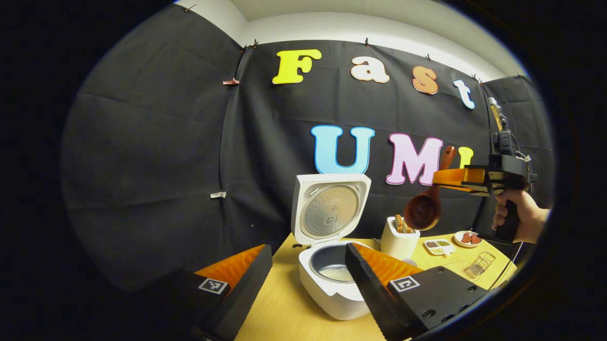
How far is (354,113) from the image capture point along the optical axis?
80.0cm

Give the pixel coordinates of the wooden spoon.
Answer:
(424, 209)

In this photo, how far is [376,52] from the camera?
746mm

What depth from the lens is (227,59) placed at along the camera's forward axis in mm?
736

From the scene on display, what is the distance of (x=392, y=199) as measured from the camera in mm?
800

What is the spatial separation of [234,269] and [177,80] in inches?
32.51

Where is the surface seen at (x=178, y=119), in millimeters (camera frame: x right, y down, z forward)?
(-539, -248, 541)

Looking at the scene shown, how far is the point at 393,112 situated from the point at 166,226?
1276mm

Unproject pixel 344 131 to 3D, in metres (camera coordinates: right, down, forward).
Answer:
(0.210, -0.225, 0.816)

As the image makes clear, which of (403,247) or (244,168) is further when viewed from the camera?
(244,168)

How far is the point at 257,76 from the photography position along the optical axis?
842 millimetres

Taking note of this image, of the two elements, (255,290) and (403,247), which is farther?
(403,247)

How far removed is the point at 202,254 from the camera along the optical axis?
2.132 feet

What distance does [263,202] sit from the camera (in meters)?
0.89

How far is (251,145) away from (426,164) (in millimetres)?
987

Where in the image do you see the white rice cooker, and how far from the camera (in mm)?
(329, 292), 262 mm

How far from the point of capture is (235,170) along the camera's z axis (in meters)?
0.87

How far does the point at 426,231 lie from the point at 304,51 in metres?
1.45

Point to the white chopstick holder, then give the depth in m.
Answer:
[398, 241], 0.507 m

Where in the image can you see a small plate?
[467,237]

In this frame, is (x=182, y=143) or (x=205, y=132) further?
(x=205, y=132)
